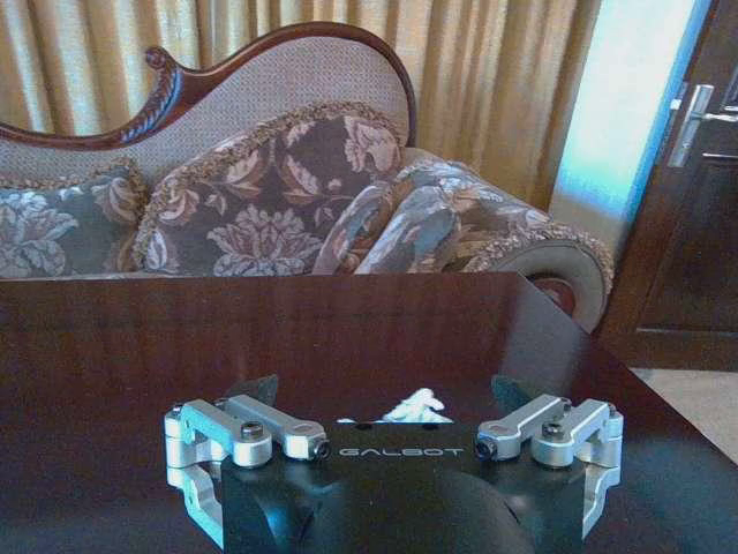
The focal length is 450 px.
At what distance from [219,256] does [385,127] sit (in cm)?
58.5

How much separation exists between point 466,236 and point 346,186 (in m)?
0.476

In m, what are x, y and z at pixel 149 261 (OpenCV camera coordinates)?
(-0.579, -0.052, 1.210)

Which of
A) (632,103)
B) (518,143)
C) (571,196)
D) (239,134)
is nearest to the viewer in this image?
(239,134)

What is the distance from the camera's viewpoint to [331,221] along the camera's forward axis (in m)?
1.265

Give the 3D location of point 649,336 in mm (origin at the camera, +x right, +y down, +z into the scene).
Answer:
(1049, 205, 1638)

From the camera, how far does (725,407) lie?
153.6 centimetres

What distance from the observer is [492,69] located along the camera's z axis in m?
2.014

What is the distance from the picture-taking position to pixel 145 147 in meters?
1.362

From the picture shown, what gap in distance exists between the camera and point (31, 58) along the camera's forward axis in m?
1.622

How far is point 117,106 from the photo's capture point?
5.818ft

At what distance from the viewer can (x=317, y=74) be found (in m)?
1.343

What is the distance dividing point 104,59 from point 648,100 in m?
1.916

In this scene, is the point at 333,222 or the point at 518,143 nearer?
the point at 333,222

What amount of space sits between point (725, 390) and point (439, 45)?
1753 millimetres

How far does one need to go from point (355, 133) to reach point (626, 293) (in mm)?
1100

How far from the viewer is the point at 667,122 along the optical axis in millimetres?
1343

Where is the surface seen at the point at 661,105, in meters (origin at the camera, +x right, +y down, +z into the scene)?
(0.904, -0.532, 1.354)

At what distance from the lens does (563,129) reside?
7.105ft

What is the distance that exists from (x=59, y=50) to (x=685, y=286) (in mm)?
2399

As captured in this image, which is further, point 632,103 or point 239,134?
point 632,103

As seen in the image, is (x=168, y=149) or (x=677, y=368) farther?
(x=677, y=368)

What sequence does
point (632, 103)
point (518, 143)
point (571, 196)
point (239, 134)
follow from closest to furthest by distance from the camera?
1. point (239, 134)
2. point (632, 103)
3. point (571, 196)
4. point (518, 143)
